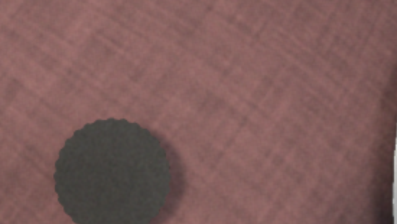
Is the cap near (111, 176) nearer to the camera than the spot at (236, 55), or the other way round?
The cap near (111, 176), I think.
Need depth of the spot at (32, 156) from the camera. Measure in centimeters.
Estimated at 16.5 cm.
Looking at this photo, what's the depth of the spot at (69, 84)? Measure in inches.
6.8 in from the camera.
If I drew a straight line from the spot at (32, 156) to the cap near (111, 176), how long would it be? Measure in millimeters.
Around 46 mm.
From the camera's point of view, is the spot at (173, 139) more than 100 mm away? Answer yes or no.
yes
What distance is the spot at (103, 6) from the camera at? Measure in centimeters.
18.3 cm.
